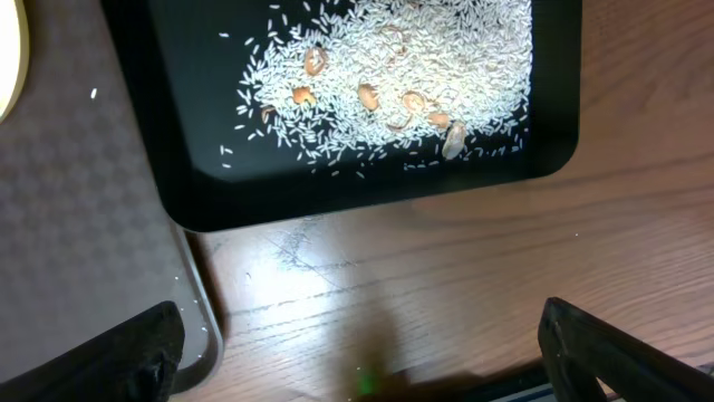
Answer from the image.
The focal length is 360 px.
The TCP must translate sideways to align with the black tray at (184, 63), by 11.3 cm to the left.
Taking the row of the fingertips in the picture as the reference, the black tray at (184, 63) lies above it.
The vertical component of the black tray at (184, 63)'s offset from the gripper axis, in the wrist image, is 5.4 cm up.
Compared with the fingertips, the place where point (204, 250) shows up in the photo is higher.
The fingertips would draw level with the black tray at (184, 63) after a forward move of 18.1 cm.
